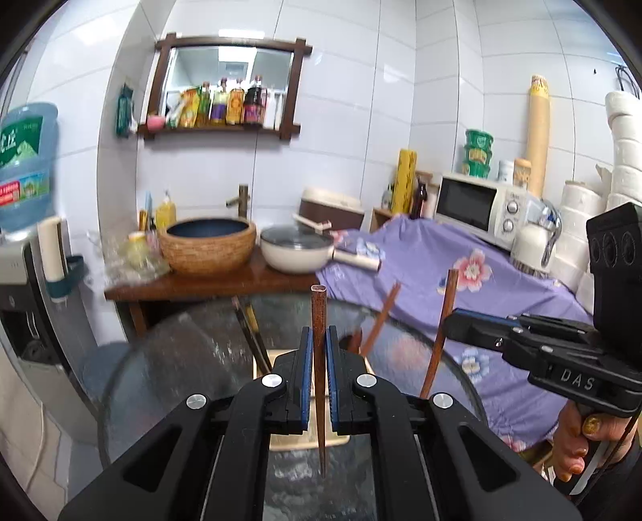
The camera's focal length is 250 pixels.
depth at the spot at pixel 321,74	97.5 cm.
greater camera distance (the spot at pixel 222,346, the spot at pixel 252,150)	The spot at pixel 252,150.
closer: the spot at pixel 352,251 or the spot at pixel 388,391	The spot at pixel 388,391.
